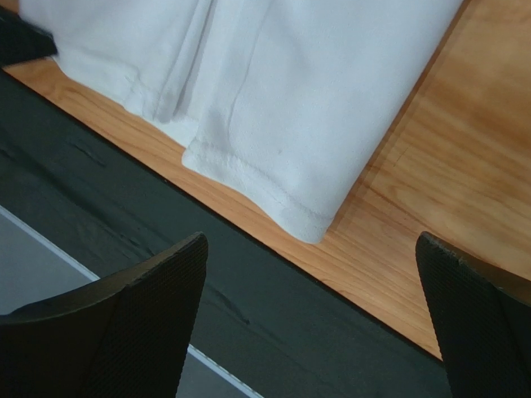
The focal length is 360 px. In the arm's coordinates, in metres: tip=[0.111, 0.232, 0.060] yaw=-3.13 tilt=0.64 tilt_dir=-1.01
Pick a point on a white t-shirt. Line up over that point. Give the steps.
White t-shirt: at (271, 75)
Spot straight below the gripper: (344, 202)
Offset right in the picture ≈ -0.040 m
Offset up in the picture ≈ 0.061 m
Picture right, in the arm's axes = (cos(yaw), sin(yaw)) = (cos(-3.13), sin(-3.13)) = (-1.000, -0.012)
Picture up, in the arm's axes = (-sin(yaw), cos(yaw)) = (0.012, -1.000)
Move = offset right · picture right + offset up · picture up = -0.040 · (-1.000, -0.012) + 0.061 · (0.012, -1.000) = (0.041, -0.061) m
Goal = tip + move = (0.111, 0.232) + (0.041, -0.061) = (0.152, 0.171) m
Distance to move = √(0.041² + (-0.061)²) = 0.073 m
Lined up before moving (within 0.02 m)? 0.073 ≥ 0.02, so no
